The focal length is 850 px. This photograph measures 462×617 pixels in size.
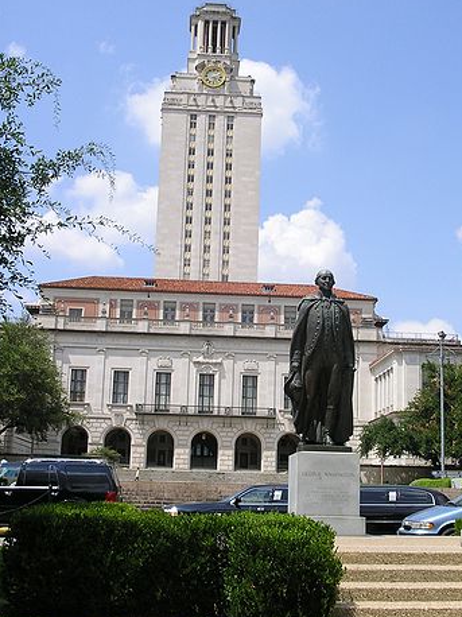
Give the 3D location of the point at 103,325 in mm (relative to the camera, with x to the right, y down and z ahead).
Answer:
(-10742, 1408, 71574)

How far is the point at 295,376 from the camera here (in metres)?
12.0

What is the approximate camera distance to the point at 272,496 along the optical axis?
2071 cm

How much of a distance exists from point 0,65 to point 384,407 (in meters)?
59.7

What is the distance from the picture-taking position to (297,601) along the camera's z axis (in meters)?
8.05

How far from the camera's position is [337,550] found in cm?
876

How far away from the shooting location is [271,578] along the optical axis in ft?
26.4

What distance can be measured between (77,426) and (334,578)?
63635 mm

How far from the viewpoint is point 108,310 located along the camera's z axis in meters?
76.1

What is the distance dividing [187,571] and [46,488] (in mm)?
13786

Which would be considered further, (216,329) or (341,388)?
(216,329)

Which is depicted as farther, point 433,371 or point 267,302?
point 267,302

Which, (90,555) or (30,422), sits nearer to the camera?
(90,555)

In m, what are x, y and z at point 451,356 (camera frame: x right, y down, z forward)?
(17.34, 3.76, 66.08)

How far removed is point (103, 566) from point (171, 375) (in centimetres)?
6231

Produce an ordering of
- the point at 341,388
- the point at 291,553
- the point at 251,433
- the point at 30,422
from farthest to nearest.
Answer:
the point at 251,433 → the point at 30,422 → the point at 341,388 → the point at 291,553

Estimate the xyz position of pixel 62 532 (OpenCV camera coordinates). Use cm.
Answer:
(-182, 242, 930)

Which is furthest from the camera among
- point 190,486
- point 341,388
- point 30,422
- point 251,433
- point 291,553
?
point 251,433

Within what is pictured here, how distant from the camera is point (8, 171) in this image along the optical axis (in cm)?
1203

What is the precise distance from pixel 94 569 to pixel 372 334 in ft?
215

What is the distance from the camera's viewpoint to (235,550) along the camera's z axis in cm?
862

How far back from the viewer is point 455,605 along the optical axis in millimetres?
8510

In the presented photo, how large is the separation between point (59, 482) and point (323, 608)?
1539 cm
